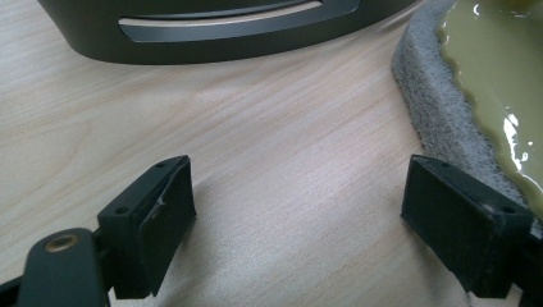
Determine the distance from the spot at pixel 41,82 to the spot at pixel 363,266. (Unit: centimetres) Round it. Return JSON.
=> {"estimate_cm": 16}
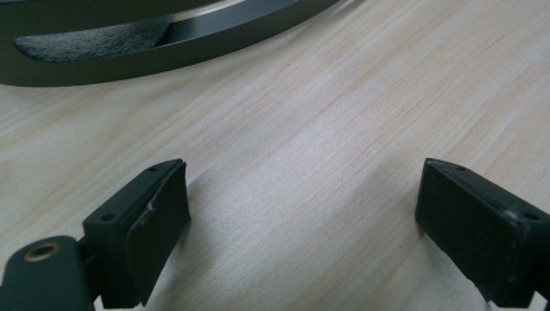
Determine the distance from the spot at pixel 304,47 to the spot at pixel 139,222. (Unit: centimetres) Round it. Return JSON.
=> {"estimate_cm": 11}
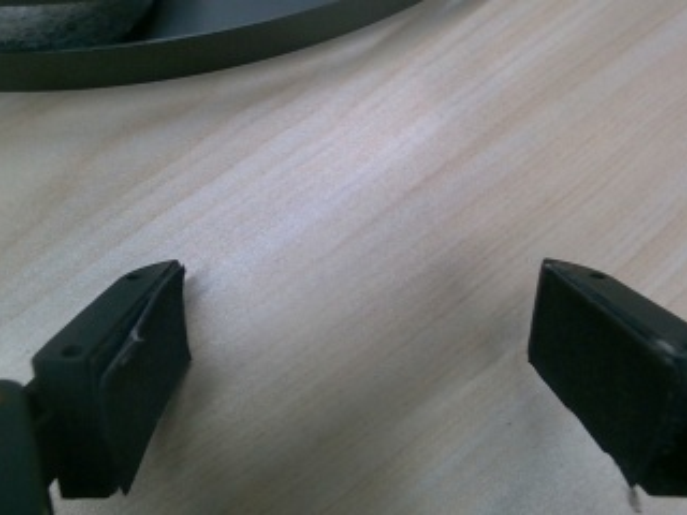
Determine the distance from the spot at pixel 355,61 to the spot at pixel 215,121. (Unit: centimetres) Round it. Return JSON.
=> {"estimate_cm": 4}
